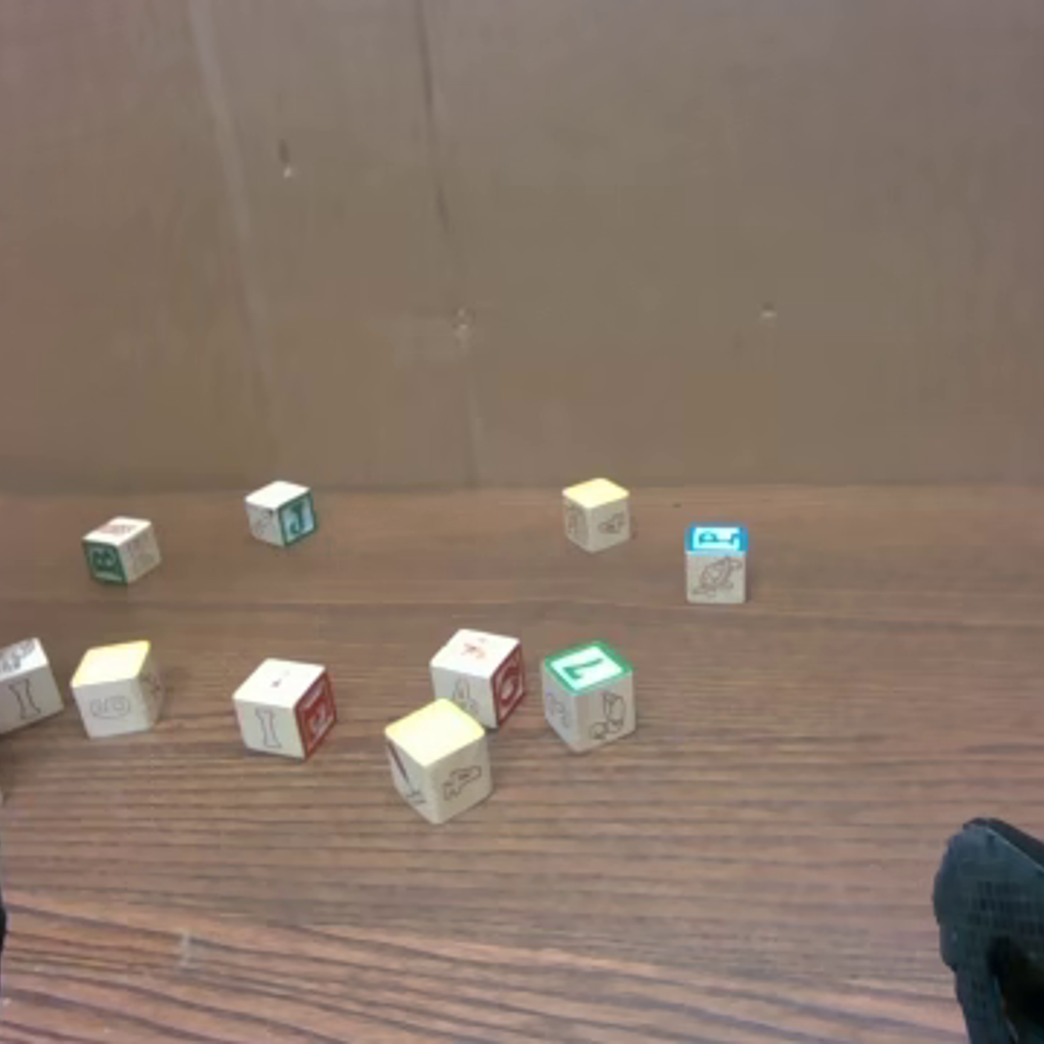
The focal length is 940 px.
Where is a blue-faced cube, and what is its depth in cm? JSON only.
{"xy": [714, 540], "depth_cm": 48.0}
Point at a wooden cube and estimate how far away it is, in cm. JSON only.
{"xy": [436, 738], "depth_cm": 36.3}
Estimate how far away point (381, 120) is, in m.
0.572
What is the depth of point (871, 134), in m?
0.521
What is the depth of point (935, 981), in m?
0.279
